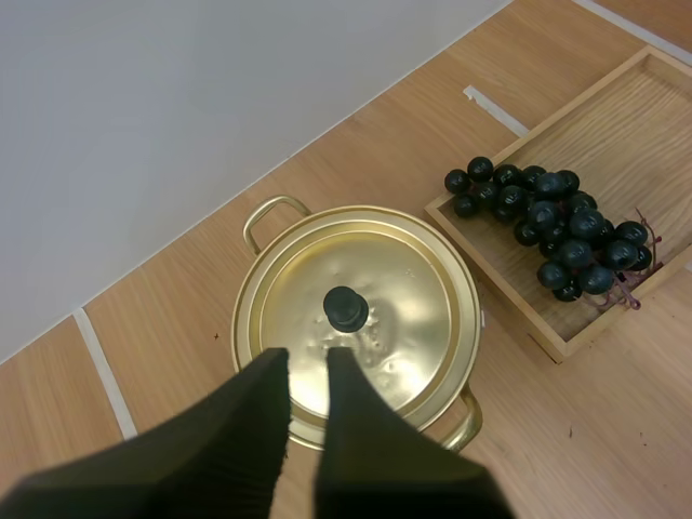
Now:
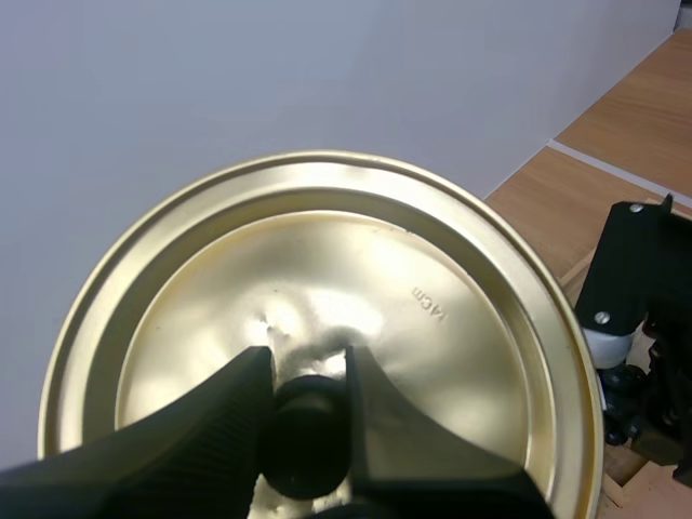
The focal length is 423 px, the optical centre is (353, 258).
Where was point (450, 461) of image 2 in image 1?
on the gripper
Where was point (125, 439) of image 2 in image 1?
on the gripper
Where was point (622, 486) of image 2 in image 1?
[565, 342]
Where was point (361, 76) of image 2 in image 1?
out of view
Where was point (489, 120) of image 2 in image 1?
out of view
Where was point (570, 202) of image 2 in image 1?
[556, 50]
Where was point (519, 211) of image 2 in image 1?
[496, 55]
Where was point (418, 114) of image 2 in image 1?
out of view
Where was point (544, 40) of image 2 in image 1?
out of view
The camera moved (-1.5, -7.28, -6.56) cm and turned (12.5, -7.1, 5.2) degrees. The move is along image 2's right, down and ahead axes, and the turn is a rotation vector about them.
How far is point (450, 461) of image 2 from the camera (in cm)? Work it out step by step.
In image 1: it moves with the camera, so can't triangulate
Depth ≈ 6.0 cm
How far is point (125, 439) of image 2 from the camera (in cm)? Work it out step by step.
In image 1: it moves with the camera, so can't triangulate
Depth ≈ 7.0 cm
